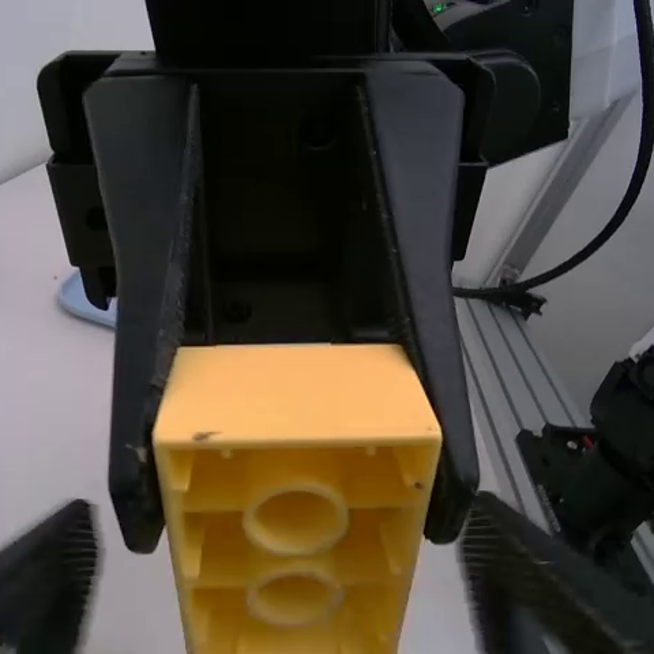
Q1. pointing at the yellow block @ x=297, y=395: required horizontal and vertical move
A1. It needs 2 mm to the right and 37 mm up.

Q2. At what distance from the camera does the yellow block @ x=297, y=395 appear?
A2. It's 66 mm away.

